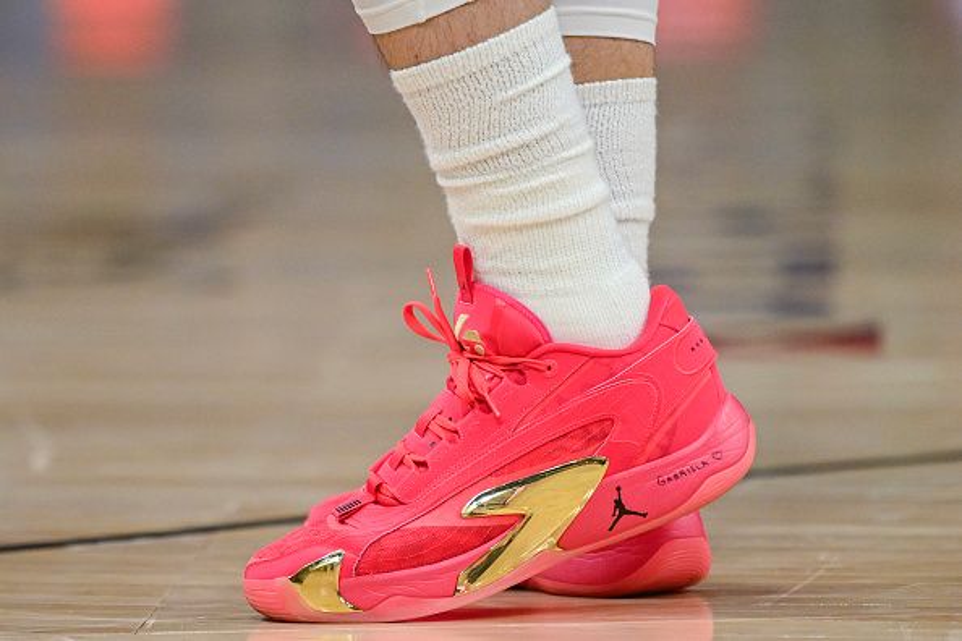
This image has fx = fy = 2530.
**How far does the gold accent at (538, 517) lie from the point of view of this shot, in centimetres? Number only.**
152.8

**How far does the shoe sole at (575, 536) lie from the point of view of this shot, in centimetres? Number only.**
153.7

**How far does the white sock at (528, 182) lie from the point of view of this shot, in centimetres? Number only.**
149.6

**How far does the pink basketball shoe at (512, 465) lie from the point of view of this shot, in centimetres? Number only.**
152.6

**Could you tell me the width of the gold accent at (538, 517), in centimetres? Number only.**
5.0

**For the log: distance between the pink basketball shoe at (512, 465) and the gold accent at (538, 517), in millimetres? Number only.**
35

